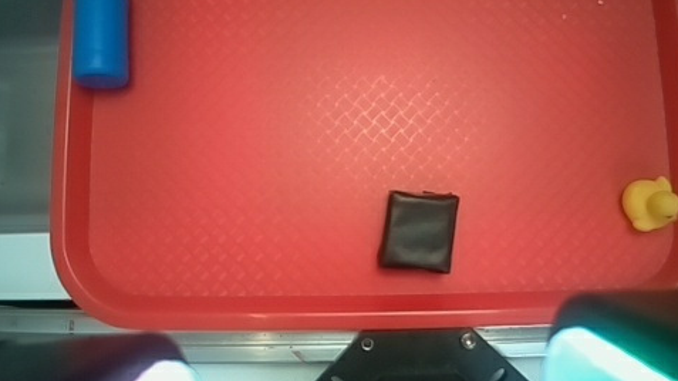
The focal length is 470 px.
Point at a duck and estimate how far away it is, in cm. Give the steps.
Pixel: (650, 204)
Endpoints: (639, 180), (663, 227)
Apparent size = sqrt((663 - 639)^2 + (227 - 180)^2) = 53 px
Actual size ≈ 3.4 cm
Distance = focal length * actual size / apparent size = 470 * 3.4 / 53 = 30.2 cm
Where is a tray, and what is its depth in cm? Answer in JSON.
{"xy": [466, 30], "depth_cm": 31.8}
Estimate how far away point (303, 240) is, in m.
0.304
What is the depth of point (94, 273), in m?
0.298
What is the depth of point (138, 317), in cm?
28.7
